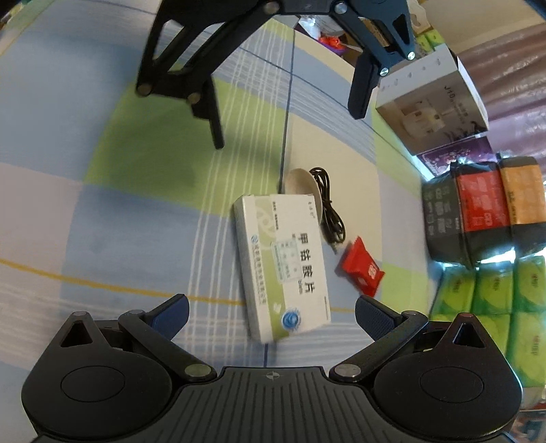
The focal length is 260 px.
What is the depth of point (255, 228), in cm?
17.8
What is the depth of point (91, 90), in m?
0.132
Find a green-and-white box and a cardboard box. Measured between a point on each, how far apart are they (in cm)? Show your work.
Green-and-white box: pixel (277, 228), depth ≈ 18.6 cm
Cardboard box: pixel (431, 103), depth ≈ 32.3 cm
Offset across the image ≈ 33.6 cm
Depth offset = 32.3 − 18.6 = 13.7 cm
Distance = √(offset across the image² + depth offset²) = √(33.6² + 13.7²) = 36.3 cm
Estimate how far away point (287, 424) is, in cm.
4.0
